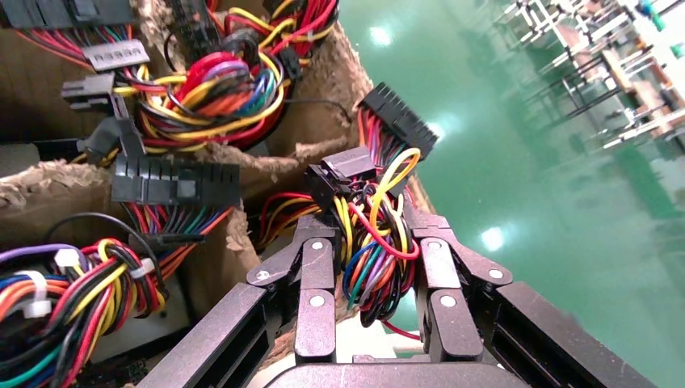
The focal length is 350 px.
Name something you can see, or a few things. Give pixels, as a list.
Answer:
- black plug (347, 166)

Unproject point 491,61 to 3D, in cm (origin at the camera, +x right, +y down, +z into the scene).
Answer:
(109.0, -101.2, 260.3)

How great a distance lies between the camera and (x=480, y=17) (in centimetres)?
280.8

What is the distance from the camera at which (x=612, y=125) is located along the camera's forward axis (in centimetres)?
362.1

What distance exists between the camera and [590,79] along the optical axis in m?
3.131

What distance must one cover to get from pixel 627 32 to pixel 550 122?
116.8cm

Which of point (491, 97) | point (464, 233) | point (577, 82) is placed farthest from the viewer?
point (577, 82)

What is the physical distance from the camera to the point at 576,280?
2.091 meters

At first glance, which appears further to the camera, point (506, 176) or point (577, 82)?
point (577, 82)

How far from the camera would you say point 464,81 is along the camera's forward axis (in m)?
2.252

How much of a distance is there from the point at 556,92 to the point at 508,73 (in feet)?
2.621

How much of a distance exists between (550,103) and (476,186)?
1.719 m

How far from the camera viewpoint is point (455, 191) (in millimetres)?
1735

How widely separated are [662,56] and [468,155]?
2.411 metres

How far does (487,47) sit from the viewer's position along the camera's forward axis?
8.755ft

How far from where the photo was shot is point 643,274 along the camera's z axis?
270.7 centimetres

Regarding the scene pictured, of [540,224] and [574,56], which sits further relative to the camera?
[574,56]

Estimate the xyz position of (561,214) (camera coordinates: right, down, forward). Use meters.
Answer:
(1.422, 0.109, 2.303)
